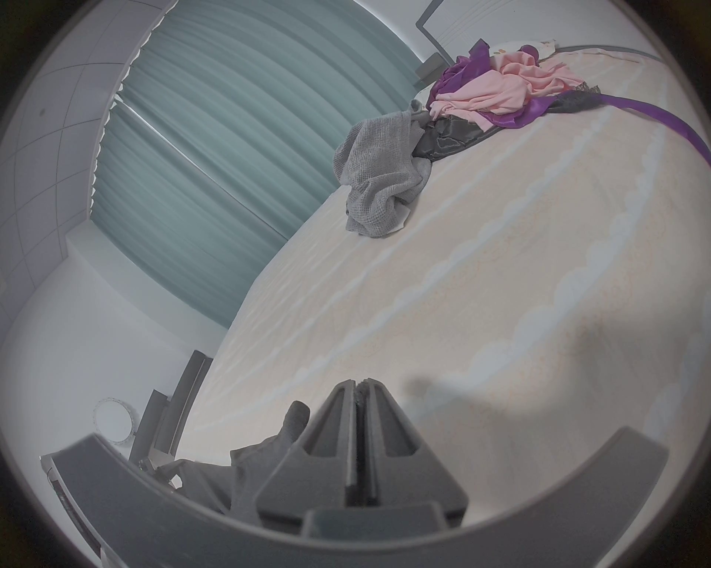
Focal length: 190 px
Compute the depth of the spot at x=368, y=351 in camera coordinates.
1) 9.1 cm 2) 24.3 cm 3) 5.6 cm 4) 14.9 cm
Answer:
4
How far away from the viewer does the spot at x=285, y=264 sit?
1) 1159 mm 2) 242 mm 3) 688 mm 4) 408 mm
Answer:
3
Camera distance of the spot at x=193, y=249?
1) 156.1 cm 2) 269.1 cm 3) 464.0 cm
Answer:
1
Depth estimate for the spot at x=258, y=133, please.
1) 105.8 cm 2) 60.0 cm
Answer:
1
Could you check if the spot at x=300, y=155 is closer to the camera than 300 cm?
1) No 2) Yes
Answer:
2
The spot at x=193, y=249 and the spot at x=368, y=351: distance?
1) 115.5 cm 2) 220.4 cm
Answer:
2
